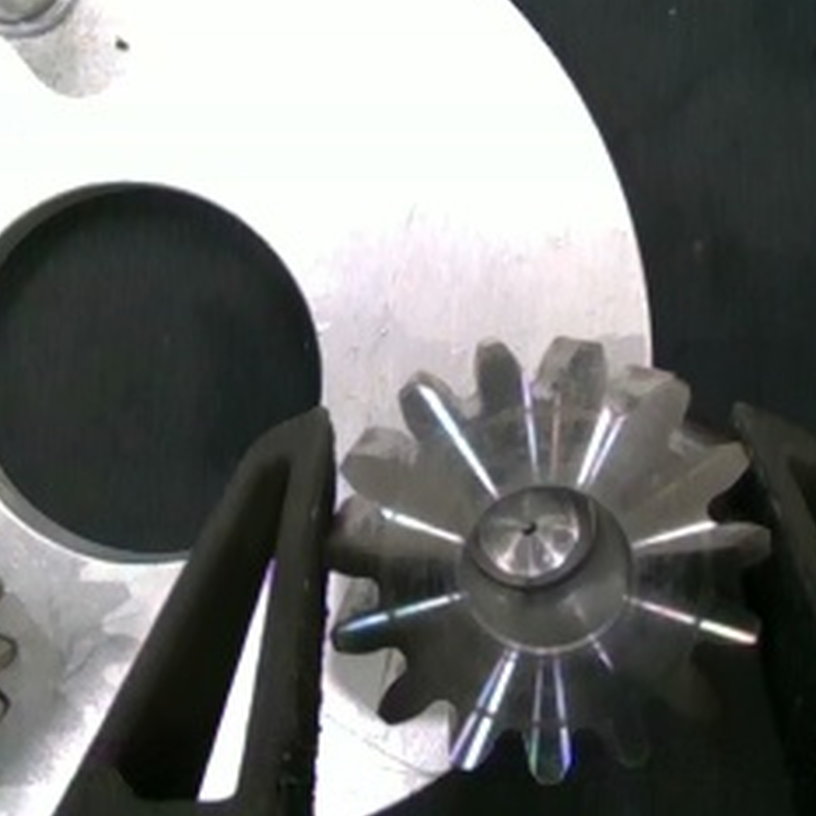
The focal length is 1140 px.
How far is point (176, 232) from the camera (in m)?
0.155
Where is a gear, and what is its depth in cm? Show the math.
Pixel: (544, 551)
Edge pixels: (338, 530), (730, 586)
Span in pixels = sqrt((730 - 338)^2 + (586 - 530)^2) = 396 px
Real span ≈ 3.6 cm
Distance from the camera = focal length * real span / span in pixels = 1140 * 3.6 / 396 = 10.4 cm
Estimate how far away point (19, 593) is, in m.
0.158
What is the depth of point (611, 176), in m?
0.148
